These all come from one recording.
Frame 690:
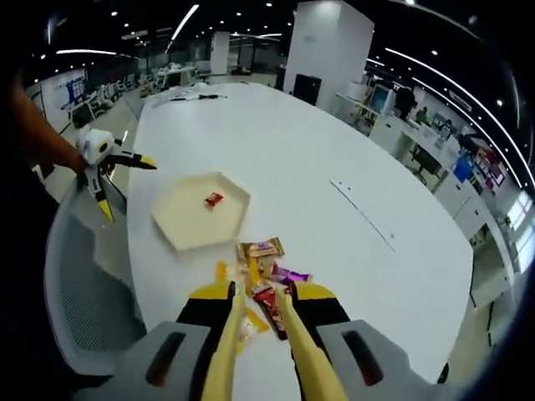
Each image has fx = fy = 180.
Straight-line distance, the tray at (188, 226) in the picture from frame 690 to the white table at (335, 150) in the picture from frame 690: sixty-three centimetres.
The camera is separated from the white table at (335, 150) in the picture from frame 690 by sixty-eight centimetres.
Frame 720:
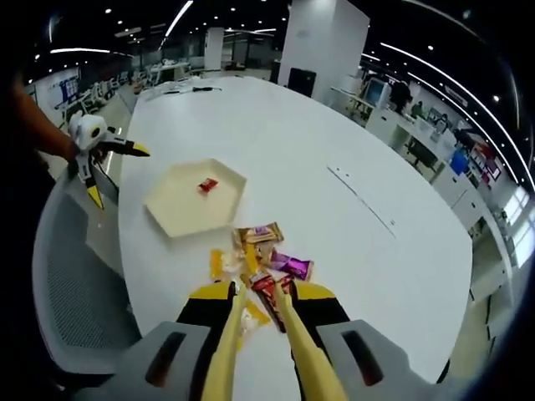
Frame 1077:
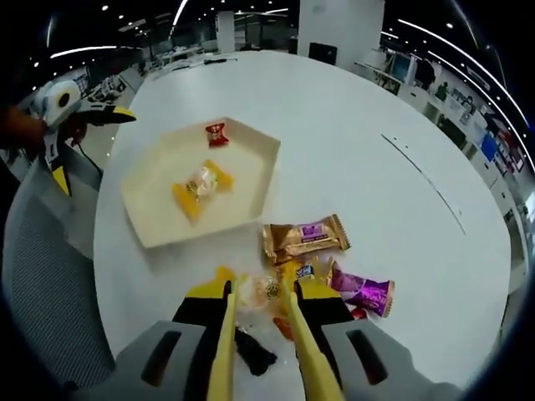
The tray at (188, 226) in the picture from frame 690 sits thirty-five centimetres from the camera.
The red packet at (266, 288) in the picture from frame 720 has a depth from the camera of twenty-five centimetres.
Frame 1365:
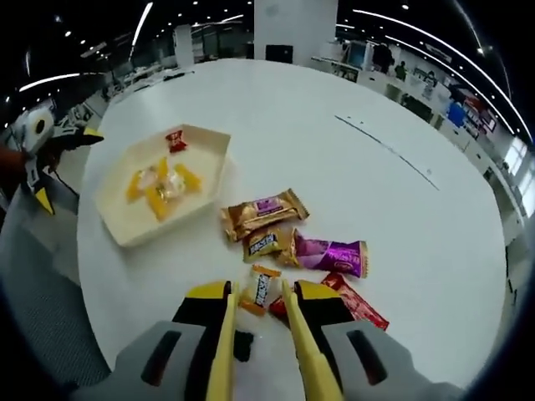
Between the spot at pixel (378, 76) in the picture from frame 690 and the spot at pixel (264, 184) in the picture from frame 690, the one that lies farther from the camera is the spot at pixel (378, 76) in the picture from frame 690.
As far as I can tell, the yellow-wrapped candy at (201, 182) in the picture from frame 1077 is nineteen centimetres from the camera.
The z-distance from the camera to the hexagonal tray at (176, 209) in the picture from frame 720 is thirty-three centimetres.
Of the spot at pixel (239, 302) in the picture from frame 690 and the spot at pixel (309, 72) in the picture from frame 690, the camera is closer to the spot at pixel (239, 302) in the picture from frame 690.
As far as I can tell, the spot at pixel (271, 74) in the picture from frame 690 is four hundred eighty-five centimetres from the camera.
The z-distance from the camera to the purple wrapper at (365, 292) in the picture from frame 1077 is thirteen centimetres.
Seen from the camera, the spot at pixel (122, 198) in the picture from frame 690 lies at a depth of thirty-eight centimetres.
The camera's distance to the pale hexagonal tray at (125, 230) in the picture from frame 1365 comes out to seventeen centimetres.
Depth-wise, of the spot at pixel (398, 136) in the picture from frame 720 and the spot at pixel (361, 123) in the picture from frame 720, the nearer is the spot at pixel (398, 136) in the picture from frame 720.
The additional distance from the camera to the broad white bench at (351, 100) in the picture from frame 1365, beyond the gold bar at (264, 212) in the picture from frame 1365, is twenty-nine centimetres.
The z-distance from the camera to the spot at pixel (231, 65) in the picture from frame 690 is four hundred sixty-four centimetres.
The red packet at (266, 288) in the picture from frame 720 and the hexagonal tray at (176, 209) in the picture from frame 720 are twenty-four centimetres apart.
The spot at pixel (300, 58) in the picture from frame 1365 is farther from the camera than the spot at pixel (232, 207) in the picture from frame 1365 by one hundred seventy-seven centimetres.
